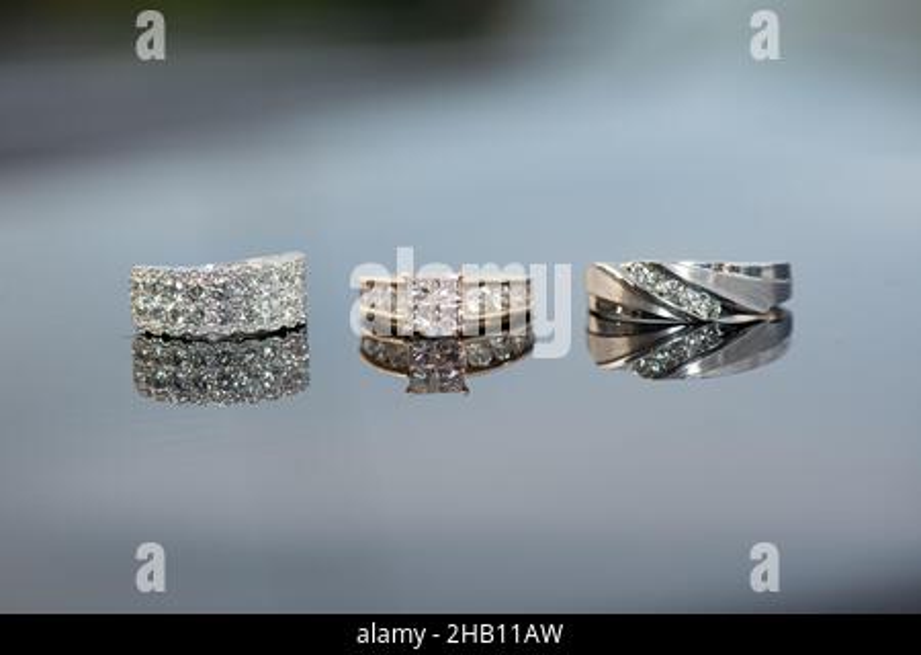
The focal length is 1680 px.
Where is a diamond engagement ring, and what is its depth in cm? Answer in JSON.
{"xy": [688, 291], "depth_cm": 19.1}
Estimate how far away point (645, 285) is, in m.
0.190
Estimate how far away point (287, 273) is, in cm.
19.0
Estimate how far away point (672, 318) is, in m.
0.192
